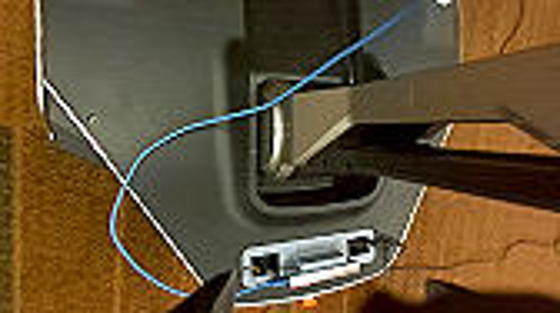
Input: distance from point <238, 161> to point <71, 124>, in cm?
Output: Approximately 19.3 cm.
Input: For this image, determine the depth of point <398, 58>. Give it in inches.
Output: Approximately 19.4 in.
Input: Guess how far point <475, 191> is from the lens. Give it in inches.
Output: Approximately 6.9 in.
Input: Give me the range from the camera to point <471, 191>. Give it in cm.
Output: Approximately 17.6 cm.
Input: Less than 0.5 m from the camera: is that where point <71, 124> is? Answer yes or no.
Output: Yes.
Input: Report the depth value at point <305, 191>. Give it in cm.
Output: Approximately 45.5 cm.
